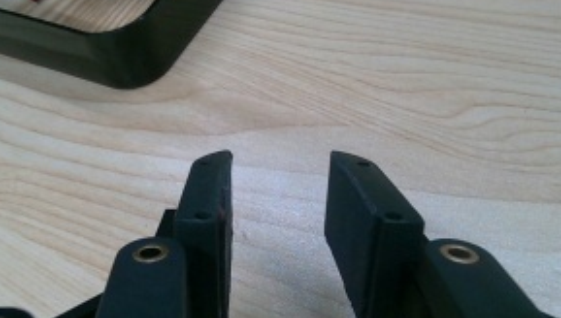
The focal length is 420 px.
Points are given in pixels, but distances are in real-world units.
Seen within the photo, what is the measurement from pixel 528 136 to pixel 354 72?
2.56 inches

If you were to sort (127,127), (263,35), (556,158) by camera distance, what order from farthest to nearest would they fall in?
(263,35)
(127,127)
(556,158)

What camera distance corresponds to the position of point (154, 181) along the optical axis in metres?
0.149

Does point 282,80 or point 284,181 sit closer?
point 284,181

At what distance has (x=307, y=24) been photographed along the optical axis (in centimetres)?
19.0

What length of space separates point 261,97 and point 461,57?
8.0 centimetres

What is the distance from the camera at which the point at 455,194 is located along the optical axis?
0.139 metres

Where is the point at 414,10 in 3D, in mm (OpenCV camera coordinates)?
(58, -64, 190)

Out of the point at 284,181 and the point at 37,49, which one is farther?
the point at 37,49

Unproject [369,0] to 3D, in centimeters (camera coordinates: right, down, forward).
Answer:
(4.0, -7.1, 19.6)

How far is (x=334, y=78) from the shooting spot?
0.171 metres

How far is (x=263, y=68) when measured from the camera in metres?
0.177

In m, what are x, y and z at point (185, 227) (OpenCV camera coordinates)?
(-0.017, 0.012, 0.073)

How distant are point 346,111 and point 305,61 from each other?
3.1 cm

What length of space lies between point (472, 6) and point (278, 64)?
0.285 ft

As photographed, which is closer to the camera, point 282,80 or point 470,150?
point 470,150

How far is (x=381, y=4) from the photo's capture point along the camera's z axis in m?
0.193

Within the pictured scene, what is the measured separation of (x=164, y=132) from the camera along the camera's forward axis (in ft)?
0.530

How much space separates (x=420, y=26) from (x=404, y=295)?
0.452 ft

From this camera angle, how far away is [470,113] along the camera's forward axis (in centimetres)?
15.7

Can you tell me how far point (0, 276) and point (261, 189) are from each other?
9.2 cm

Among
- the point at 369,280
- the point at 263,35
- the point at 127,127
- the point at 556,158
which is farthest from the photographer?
the point at 263,35

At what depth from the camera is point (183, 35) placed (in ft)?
0.594
